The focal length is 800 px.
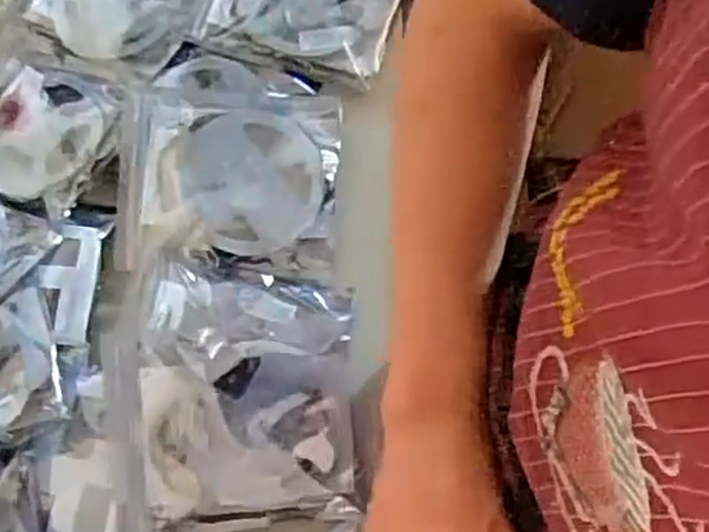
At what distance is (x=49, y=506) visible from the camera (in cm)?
48.2

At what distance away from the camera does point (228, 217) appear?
1.759ft

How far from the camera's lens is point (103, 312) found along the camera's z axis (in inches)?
21.17

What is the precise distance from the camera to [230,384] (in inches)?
19.11

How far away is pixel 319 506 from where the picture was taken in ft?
1.571

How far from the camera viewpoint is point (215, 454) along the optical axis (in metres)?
0.475

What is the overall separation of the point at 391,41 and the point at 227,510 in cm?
35.0

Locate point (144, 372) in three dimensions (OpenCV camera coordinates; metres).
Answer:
(-0.130, 0.066, 0.484)

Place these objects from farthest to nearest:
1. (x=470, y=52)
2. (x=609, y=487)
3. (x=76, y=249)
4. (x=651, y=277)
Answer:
(x=76, y=249), (x=470, y=52), (x=609, y=487), (x=651, y=277)

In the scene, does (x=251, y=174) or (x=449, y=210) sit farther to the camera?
(x=251, y=174)

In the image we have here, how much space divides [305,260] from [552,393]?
240mm

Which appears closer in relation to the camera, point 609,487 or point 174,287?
point 609,487

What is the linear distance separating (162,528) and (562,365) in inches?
10.42

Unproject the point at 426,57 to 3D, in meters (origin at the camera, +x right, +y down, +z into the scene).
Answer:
(0.034, -0.101, 0.403)

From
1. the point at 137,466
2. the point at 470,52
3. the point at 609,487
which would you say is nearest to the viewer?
the point at 609,487

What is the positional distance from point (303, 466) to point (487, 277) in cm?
16.1

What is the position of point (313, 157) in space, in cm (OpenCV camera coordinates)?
(-2.9, -7.3, 55.3)

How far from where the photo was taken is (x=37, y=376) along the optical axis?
49.6 cm

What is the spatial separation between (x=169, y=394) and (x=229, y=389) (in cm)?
3.7

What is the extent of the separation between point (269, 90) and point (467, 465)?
0.983ft

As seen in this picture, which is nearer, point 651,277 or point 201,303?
point 651,277

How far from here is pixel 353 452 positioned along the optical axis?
0.486m

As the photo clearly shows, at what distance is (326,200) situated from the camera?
546 mm
